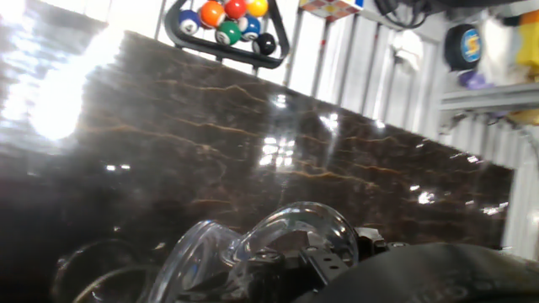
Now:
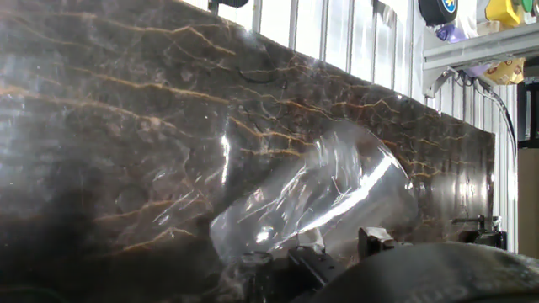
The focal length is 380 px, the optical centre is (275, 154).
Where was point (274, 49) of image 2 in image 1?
[297, 98]
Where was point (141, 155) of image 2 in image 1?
[194, 168]
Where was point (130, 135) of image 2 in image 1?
[189, 155]
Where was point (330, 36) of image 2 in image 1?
[347, 87]
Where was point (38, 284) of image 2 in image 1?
[123, 240]
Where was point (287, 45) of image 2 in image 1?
[309, 92]
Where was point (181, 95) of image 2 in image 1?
[225, 130]
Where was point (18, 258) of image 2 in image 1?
[114, 222]
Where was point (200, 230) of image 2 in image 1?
[227, 221]
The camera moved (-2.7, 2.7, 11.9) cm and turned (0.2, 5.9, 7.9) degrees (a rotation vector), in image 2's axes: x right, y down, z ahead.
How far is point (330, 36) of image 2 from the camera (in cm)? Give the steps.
In image 1: (347, 87)
Lens distortion: small
With the camera's turn undone = (347, 87) rotated by (-0.2, -5.9, -7.9) degrees = (298, 83)
Disparity in y = 83 - 36 = 47 px
Pixels from centre = 83 - 154 = -71 px
Depth = (focal length · move down - pixels from centre · move ahead) / disparity = (380 · 2.7 - (-71) · 11.9) / 47 = (1026 - (-844.9)) / 47 = 1870.9 / 47 = 39.8 cm
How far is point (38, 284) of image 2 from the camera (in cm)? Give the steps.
In image 1: (123, 240)
Lens distortion: small
With the camera's turn undone = (123, 240) rotated by (-0.2, -5.9, -7.9) degrees = (90, 269)
Disparity in x = 90 - 38 = 52 px
Pixels from centre = 90 - 275 = -185 px
Depth = (focal length · move right - pixels from centre · move ahead) / disparity = (380 · (-2.7) - (-185) · 11.9) / 52 = (-1026 - (-2201.5)) / 52 = 1175.5 / 52 = 22.6 cm
